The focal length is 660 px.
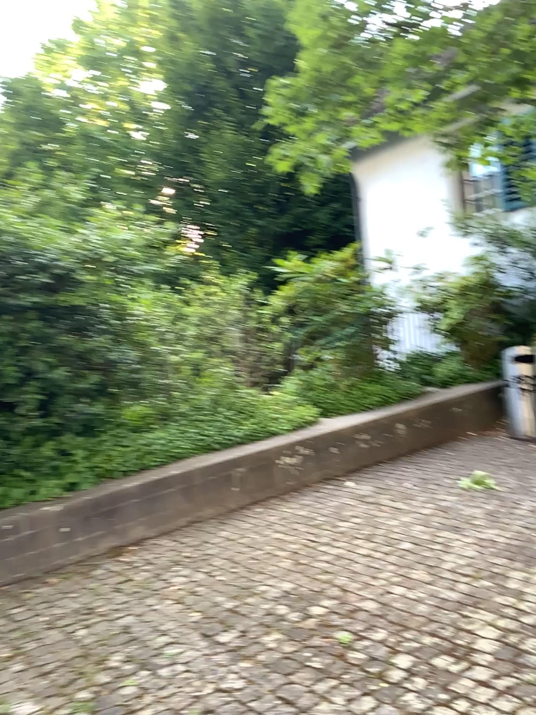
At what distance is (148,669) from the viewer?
2.54 meters

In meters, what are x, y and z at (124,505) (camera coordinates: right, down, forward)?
(-0.98, 1.01, 4.50)

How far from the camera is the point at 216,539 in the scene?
159 inches

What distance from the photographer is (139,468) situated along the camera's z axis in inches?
189

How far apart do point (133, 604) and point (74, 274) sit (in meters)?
2.15

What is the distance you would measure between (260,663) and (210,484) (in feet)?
8.13

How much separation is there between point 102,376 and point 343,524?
79.7 inches

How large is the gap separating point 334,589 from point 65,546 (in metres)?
1.78

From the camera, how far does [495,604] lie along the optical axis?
2.80 m

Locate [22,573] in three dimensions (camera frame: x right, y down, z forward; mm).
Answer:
(-1377, 1212, 3695)

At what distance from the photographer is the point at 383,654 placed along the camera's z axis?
2.49 m

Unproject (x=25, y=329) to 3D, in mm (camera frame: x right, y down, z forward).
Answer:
(-1519, -174, 4136)

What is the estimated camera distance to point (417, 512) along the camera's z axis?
13.8 feet

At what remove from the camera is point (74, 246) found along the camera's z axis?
4202 millimetres

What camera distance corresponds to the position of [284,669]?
96.4 inches

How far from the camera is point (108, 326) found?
15.5 ft

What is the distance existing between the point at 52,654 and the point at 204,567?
39.7 inches

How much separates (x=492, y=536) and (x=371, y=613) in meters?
1.12
